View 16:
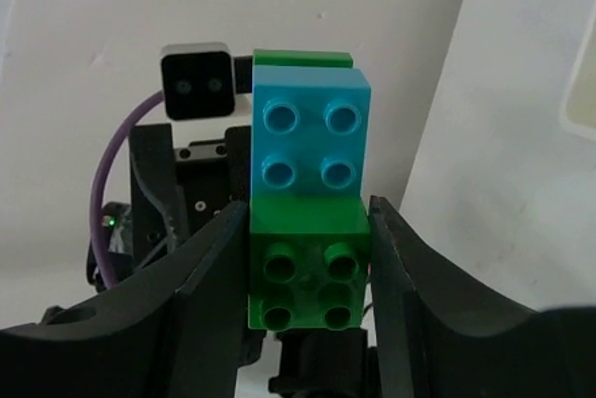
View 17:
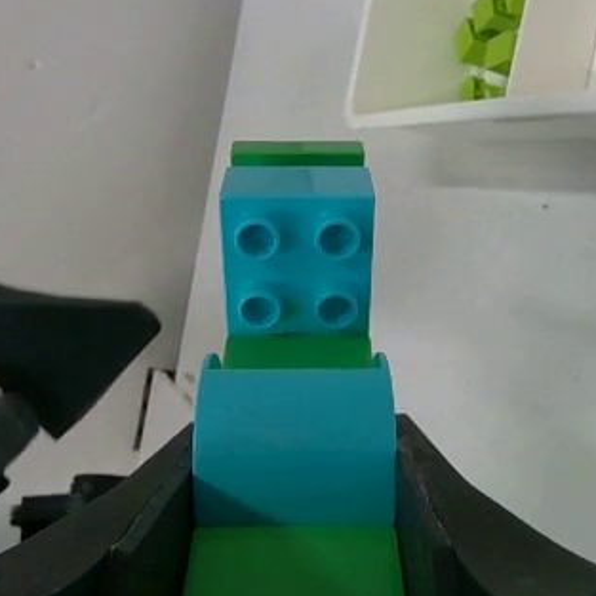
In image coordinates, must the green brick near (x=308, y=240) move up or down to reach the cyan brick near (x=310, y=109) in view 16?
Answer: up
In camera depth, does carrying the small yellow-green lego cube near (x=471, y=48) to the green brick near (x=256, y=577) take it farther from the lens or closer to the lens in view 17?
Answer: closer
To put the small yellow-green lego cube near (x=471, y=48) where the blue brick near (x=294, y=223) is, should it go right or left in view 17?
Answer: left
